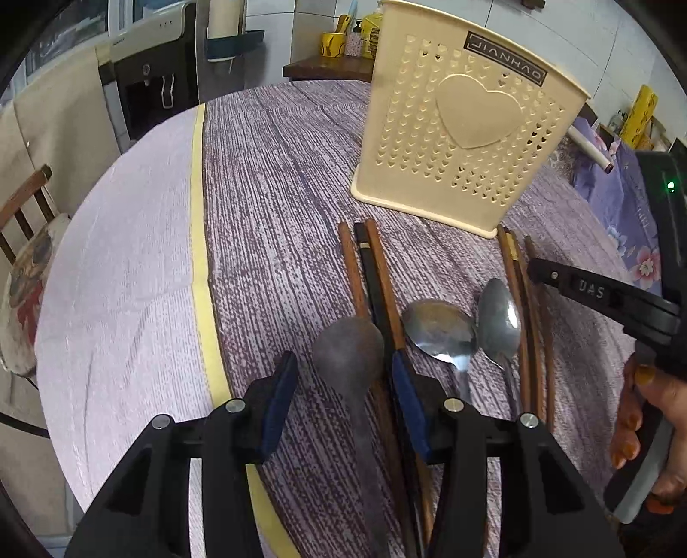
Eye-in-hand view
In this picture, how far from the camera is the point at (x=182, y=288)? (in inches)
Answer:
Its depth is about 5.4 inches.
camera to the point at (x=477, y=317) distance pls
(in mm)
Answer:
147 millimeters.
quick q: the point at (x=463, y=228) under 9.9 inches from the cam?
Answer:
yes
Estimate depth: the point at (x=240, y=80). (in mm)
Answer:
Approximately 592 millimeters.
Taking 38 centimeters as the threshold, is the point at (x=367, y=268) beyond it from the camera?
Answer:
no
